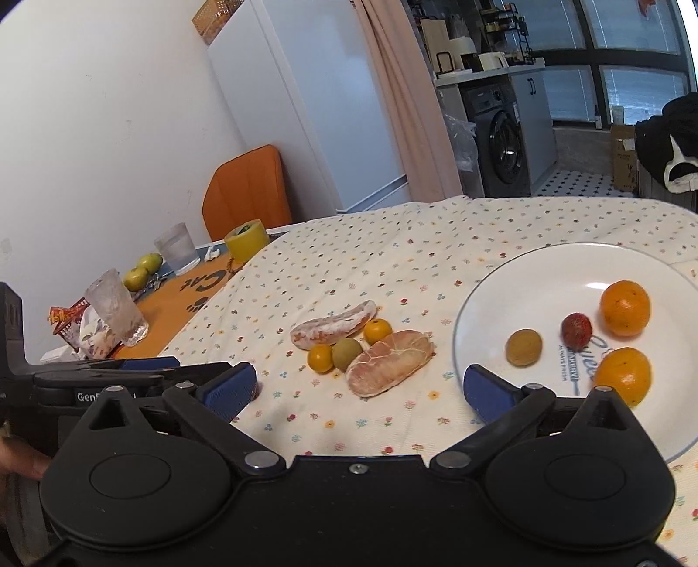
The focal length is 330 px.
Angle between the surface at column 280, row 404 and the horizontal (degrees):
0 degrees
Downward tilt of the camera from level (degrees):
31 degrees
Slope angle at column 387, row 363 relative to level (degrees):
28 degrees
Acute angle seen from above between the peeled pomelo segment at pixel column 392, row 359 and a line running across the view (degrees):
28 degrees
